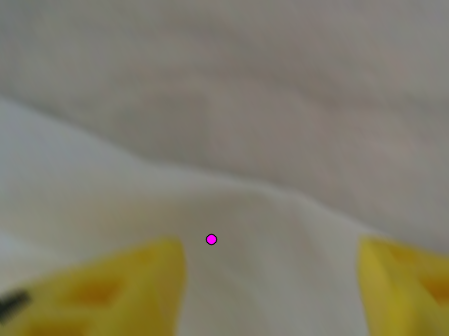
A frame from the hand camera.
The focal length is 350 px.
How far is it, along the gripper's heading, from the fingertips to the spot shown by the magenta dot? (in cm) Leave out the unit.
2.3

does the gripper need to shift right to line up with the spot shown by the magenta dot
no

